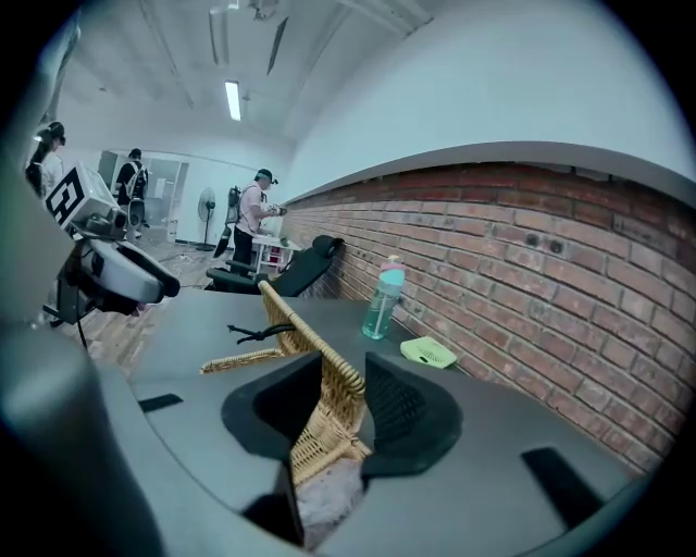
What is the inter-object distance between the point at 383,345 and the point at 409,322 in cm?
21.0

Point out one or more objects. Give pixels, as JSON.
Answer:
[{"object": "wicker lid", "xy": [344, 380]}]

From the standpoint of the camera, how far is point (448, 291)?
0.525m

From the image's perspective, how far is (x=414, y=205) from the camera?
0.683m

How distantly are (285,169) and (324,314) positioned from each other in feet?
14.305

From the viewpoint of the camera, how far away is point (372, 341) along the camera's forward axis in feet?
1.663

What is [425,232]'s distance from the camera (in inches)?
24.76

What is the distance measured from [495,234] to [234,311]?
846mm

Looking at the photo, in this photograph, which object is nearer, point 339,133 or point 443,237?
point 443,237

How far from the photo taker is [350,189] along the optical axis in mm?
1194

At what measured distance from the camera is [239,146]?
9.590ft

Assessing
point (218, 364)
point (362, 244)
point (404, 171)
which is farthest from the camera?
point (362, 244)

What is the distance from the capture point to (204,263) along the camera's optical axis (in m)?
2.595

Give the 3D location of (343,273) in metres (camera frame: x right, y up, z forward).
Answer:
(-0.028, 0.005, 1.137)

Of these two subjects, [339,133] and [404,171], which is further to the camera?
[339,133]

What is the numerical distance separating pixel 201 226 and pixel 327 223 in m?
3.790

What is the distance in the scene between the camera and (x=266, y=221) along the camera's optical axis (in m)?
3.825

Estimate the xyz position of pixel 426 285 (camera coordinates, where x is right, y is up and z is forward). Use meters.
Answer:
(0.311, -0.044, 0.602)
